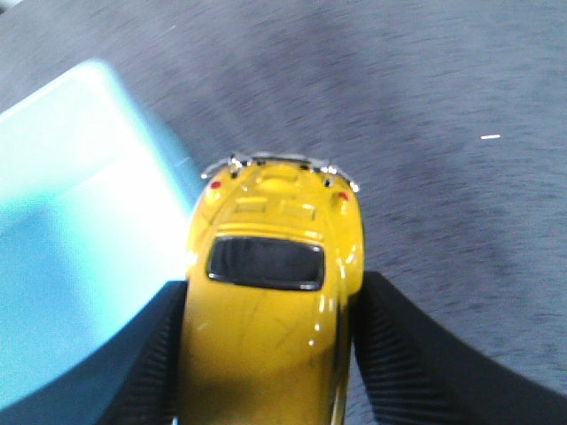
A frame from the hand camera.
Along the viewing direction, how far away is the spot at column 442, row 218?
30.1 cm.
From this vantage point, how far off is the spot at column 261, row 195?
10.9 cm.
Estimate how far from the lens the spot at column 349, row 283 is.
11.0 cm.
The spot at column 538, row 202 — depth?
29.3 cm.
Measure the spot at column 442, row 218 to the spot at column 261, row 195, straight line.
22.5 cm.
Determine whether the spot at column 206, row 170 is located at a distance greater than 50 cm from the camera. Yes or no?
No.
